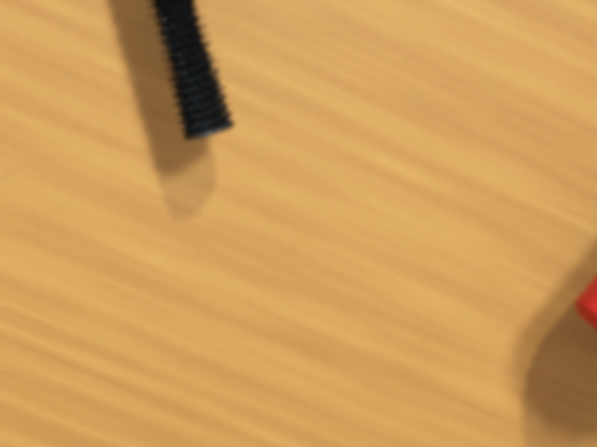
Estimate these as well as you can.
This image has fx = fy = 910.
Checking: how far is pixel (456, 52) from my camera right now? Roughly is fine. Reply in plain English. Answer: Around 11 centimeters.
Check whether the distance from the camera to pixel (481, 357) is below 20 centimeters. Return a boolean. Answer: True
Distance of pixel (528, 205) from the lens? Roughly is fine. Reply in plain English. Answer: 11 centimeters.
Distance of pixel (456, 52) relative to pixel (481, 357)? Roughly is fine. Reply in plain English. Answer: Estimated: 4 centimeters.
